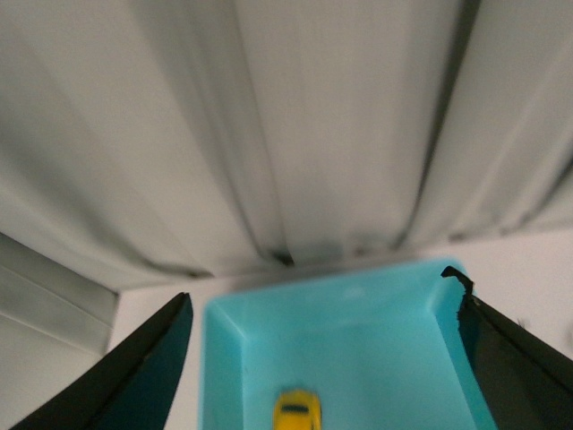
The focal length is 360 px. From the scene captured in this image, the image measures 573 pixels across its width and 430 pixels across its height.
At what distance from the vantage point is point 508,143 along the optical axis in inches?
10.88

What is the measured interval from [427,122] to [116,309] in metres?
0.408

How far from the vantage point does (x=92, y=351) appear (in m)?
0.419

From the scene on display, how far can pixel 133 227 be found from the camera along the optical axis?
0.316m

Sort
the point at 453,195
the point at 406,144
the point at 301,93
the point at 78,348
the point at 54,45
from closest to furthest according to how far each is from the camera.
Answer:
the point at 54,45, the point at 301,93, the point at 406,144, the point at 453,195, the point at 78,348

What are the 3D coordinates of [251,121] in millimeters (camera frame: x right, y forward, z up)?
(-22, 225, 62)

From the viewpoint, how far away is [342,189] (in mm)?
310

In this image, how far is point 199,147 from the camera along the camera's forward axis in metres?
0.235

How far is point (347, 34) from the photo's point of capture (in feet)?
0.596

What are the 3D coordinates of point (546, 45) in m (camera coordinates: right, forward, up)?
(0.145, 0.197, 0.097)

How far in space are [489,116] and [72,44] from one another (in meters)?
0.252

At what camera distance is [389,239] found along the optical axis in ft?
1.322

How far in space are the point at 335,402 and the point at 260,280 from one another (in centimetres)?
16.0

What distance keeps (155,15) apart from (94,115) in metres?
0.068

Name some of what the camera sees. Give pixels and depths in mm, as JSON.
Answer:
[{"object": "beetle toy", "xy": [297, 413], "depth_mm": 333}]

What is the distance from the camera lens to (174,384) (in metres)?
0.088

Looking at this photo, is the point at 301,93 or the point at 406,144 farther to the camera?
the point at 406,144

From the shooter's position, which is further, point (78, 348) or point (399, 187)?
point (78, 348)
